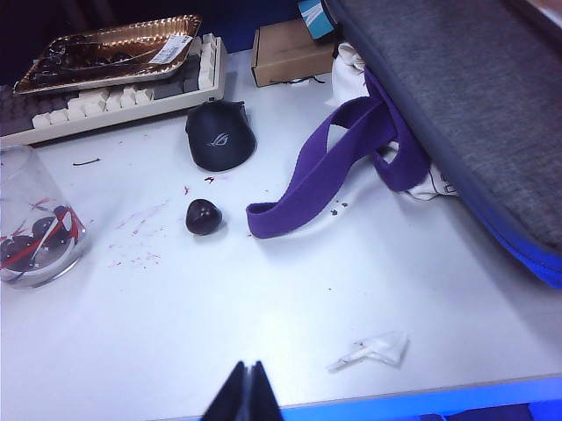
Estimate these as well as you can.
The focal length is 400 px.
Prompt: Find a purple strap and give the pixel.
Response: (325, 175)

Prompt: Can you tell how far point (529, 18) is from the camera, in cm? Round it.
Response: 31 cm

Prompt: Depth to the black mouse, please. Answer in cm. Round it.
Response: 40 cm

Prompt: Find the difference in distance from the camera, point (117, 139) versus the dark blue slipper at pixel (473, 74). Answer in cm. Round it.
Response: This photo doesn't show any dark blue slipper.

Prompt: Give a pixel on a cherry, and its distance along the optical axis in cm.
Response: (203, 217), 31 cm

